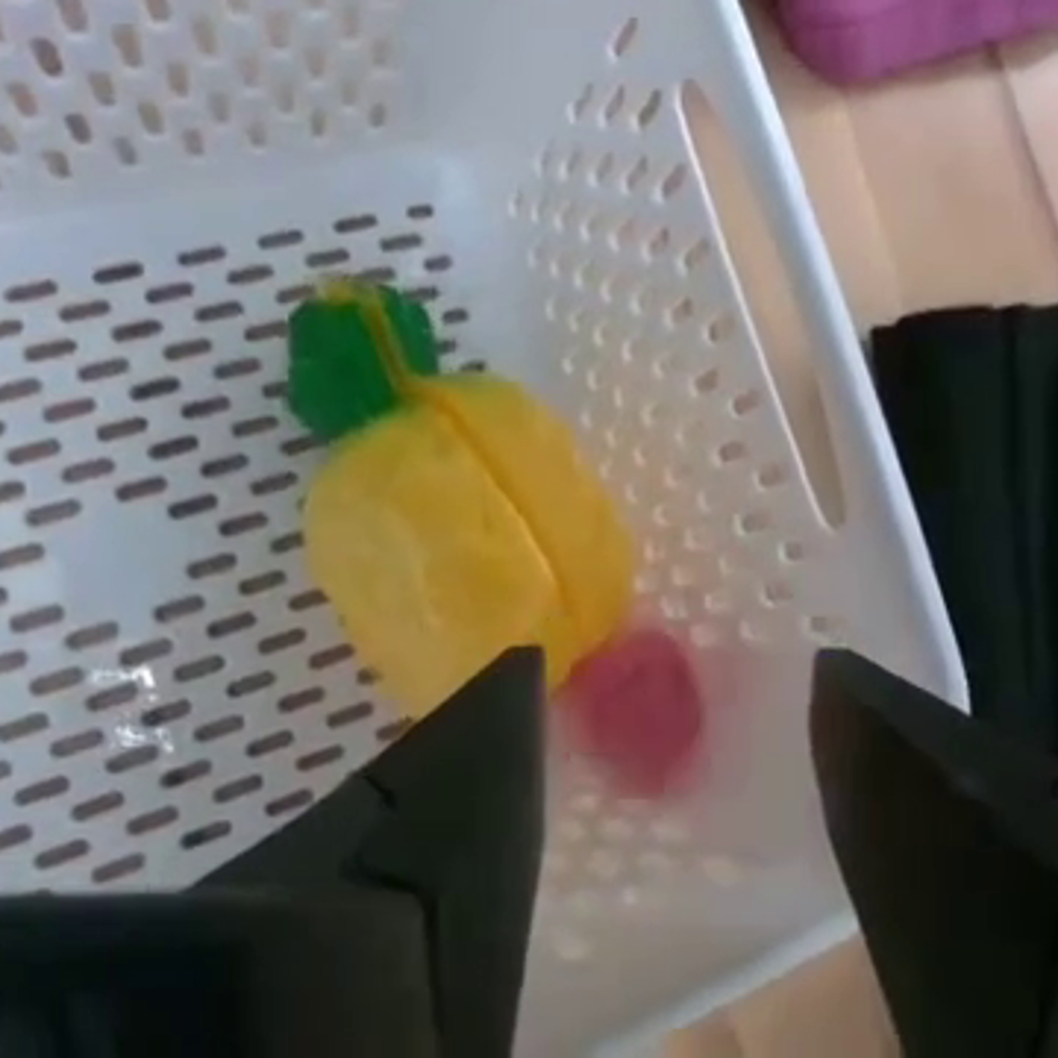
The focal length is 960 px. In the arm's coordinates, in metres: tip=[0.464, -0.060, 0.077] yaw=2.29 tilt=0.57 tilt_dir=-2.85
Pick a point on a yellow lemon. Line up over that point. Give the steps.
Yellow lemon: at (459, 545)
Where the gripper would land: (563, 682)
Error right in the picture ~ -0.023 m
Error up in the picture ~ 0.023 m
Picture right, in the arm's axes = (cos(yaw), sin(yaw)) = (cos(2.29), sin(2.29)) = (-0.659, 0.752)
Picture up, in the arm's axes = (-sin(yaw), cos(yaw)) = (-0.752, -0.659)
Move = error right * picture right + error up * picture up = -0.023 * (-0.659, 0.752) + 0.023 * (-0.752, -0.659) = (-0.002, -0.032) m
New position = tip + move = (0.464, -0.060) + (-0.002, -0.032) = (0.462, -0.092) m
Distance to move = sqrt((-0.002)**2 + (-0.032)**2) = 0.032 m
Lined up already (within 0.02 m)? 0.032 >= 0.02, so no
